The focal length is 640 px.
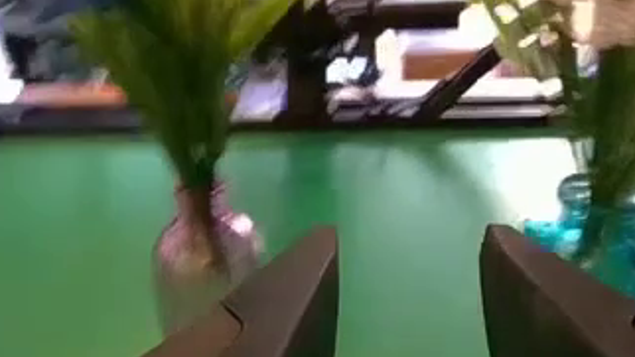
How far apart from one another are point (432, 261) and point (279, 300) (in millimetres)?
436

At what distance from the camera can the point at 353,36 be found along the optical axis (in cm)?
69.0

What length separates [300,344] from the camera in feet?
0.231

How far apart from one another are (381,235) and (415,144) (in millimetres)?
192

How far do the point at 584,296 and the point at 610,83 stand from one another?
0.747 feet

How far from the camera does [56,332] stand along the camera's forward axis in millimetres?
434

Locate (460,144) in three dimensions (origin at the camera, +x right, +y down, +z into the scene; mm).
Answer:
(158, -37, 695)

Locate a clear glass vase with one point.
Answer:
(198, 249)

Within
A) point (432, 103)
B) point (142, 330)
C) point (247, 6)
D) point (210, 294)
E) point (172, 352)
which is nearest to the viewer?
point (172, 352)

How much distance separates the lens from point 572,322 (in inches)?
2.75

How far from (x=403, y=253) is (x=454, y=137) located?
246mm

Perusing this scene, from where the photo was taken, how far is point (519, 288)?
8.5cm

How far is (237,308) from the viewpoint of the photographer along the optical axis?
0.243 ft

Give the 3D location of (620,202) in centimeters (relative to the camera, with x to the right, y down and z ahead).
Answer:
(15.2, 1.2, 31.1)

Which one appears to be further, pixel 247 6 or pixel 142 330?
pixel 142 330

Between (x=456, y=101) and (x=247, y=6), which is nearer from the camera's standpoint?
(x=247, y=6)

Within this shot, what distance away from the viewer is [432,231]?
1.762 ft

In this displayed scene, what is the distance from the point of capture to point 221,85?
0.957ft
